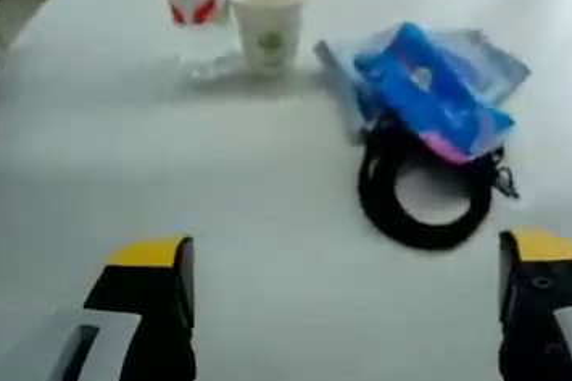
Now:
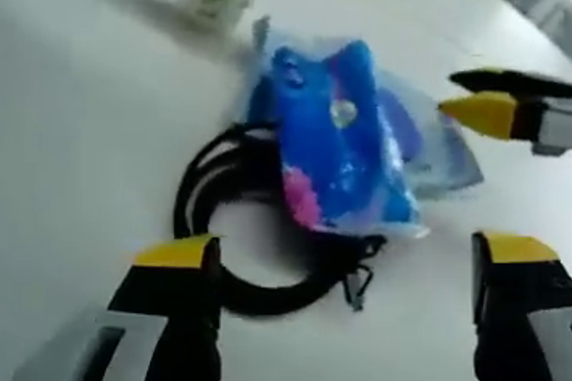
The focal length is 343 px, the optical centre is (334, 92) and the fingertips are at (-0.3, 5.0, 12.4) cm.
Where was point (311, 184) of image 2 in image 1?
[441, 135]
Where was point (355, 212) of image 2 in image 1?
[477, 137]
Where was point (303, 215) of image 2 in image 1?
[452, 157]
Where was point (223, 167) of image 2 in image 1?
[372, 163]
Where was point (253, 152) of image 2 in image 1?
[385, 139]
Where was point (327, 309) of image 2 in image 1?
[497, 209]
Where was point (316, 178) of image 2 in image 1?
[440, 130]
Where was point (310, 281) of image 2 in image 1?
[474, 200]
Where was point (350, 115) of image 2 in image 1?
[428, 76]
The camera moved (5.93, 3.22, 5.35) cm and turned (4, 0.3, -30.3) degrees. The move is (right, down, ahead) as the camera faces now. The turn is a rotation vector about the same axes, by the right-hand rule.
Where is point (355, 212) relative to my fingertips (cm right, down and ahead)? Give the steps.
In image 1: (477, 137)
Lens distortion: too large to triangulate
Depth ≈ 18.1 cm
Right of the camera ≈ 1.1 cm
Down from the camera ≈ 6.6 cm
From the fingertips = (right, down, depth) − fingertips = (1.1, 6.6, 18.1) − (-0.3, 5.0, 12.4) = (1.4, 1.6, 5.7) cm
Would the fingertips close on that exact spot? no
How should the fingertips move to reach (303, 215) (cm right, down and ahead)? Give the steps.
In image 1: (452, 157)
Lens distortion: too large to triangulate
Depth ≈ 16.7 cm
Right of the camera ≈ -1.6 cm
Down from the camera ≈ 6.3 cm
From the fingertips = (right, down, depth) − fingertips = (-1.6, 6.3, 16.7) − (-0.3, 5.0, 12.4) = (-1.3, 1.3, 4.3) cm
Would the fingertips close on that exact spot? no
